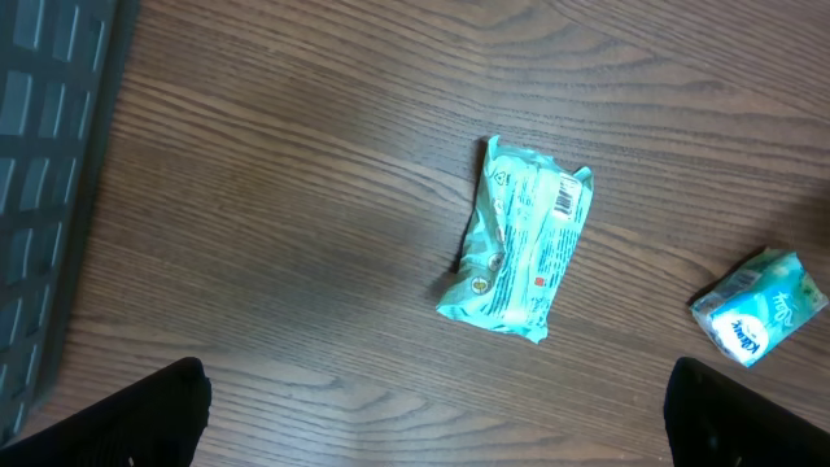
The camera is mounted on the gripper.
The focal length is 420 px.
[request] Is a left pan the correct fix for the grey slatted bin seen at (65, 36) being off-centre?
[reply] yes
[request] Does a leftward nudge carry the grey slatted bin seen at (65, 36) away from the centre or toward the centre of the image?
[reply] away from the centre
